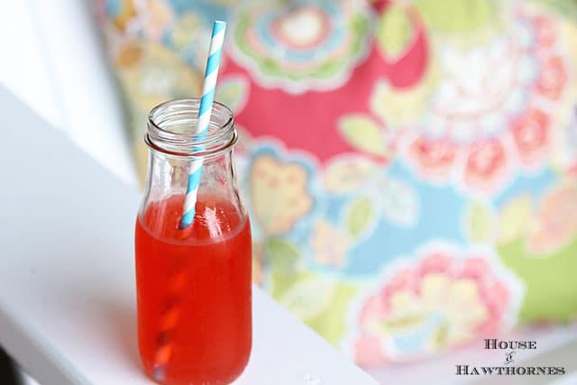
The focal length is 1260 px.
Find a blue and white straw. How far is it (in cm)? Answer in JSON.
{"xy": [203, 118], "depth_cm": 65.5}
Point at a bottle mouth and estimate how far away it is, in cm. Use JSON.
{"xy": [186, 132], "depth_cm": 68.9}
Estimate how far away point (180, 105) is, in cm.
68.6
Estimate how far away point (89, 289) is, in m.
0.74
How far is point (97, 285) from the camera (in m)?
0.74
